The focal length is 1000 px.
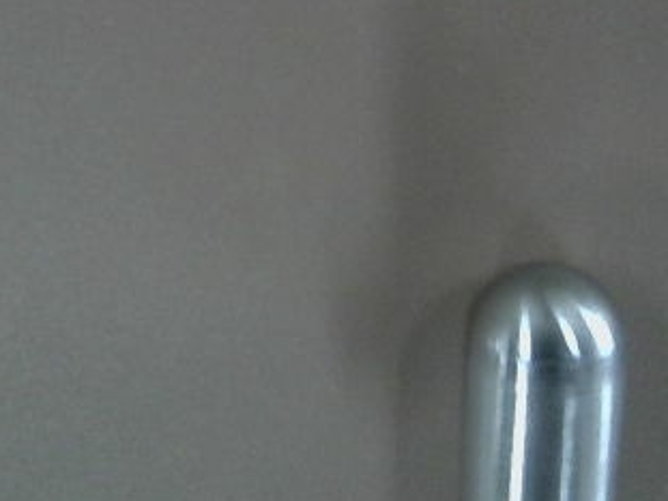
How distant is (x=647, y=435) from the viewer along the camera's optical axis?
0.176 m

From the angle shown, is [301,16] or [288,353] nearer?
[301,16]

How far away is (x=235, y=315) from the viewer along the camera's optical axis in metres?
0.167

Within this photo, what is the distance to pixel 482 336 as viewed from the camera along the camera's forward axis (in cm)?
15.9

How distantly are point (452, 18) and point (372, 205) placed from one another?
3.2cm

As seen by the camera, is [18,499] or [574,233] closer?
[574,233]

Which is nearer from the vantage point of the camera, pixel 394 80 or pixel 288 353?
pixel 394 80

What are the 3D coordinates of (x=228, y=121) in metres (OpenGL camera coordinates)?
(-0.016, 0.020, -0.151)

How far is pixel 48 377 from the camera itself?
0.174 m

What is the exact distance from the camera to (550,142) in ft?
0.497

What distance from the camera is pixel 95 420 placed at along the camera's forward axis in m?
0.178

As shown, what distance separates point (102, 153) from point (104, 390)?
44mm

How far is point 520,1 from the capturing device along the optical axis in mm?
141

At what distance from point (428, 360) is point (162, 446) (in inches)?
1.95

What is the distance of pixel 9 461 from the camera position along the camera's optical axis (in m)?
0.183

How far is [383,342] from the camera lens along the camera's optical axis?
169 millimetres

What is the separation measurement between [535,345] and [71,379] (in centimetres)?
7.9

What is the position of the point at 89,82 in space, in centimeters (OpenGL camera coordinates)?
(-3.7, 2.5, -14.9)

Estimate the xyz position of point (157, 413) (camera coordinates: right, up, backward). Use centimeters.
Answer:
(-3.0, -2.8, -17.7)

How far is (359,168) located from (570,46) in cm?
3.7
